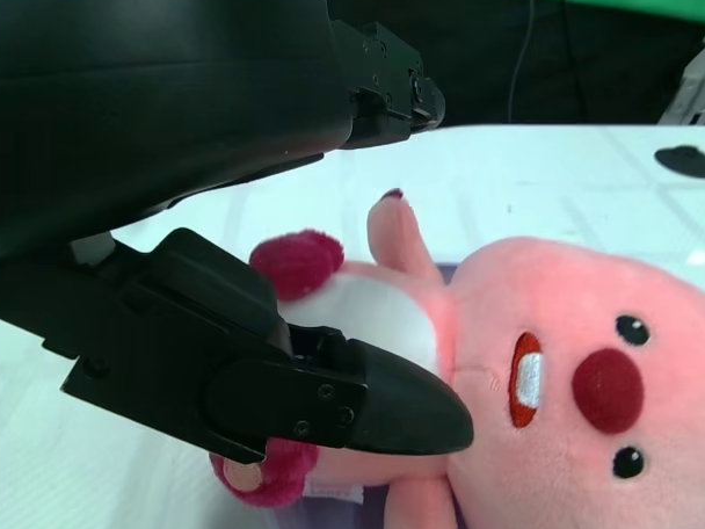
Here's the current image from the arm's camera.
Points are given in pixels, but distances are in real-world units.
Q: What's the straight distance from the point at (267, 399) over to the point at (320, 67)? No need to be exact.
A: ~6 cm
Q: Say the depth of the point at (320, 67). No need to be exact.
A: ~8 cm
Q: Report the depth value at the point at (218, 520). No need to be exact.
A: ~20 cm
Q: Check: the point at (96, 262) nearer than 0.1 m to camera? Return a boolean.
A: true
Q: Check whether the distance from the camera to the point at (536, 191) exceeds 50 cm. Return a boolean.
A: false
